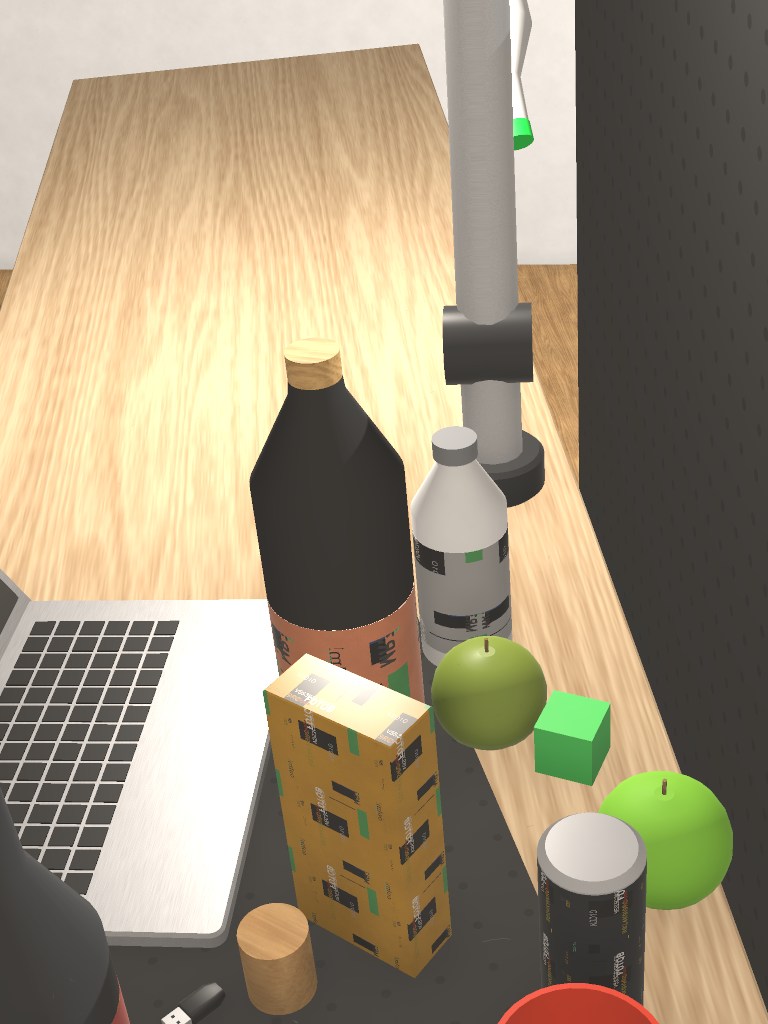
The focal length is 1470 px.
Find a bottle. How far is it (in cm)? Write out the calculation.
Location: (335, 530)
Edges: (256, 530), (408, 517)
Span in the image = √((408 - 256)² + (530 - 517)²) = 153 px
True span ≈ 8.6 cm
Distance from the camera = focal length · true span / span in the image = 1470 · 8.6 / 153 = 82.6 cm
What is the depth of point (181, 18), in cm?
357.3
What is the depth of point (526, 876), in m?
0.88
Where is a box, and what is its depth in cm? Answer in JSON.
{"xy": [361, 810], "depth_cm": 76.8}
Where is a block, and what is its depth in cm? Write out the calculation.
Location: (572, 737)
Edges: (561, 778), (582, 696)
Span in the image = √((582 - 561)² + (778 - 696)²) = 85 px
True span ≈ 5.4 cm
Distance from the camera = focal length · true span / span in the image = 1470 · 5.4 / 85 = 93.4 cm
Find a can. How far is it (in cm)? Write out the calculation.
Location: (592, 903)
Edges: (592, 813), (592, 983)
Span in the image = 983 - 813 = 170 px
True span ≈ 8.4 cm
Distance from the camera = focal length · true span / span in the image = 1470 · 8.4 / 170 = 72.6 cm
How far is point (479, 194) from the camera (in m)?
1.11
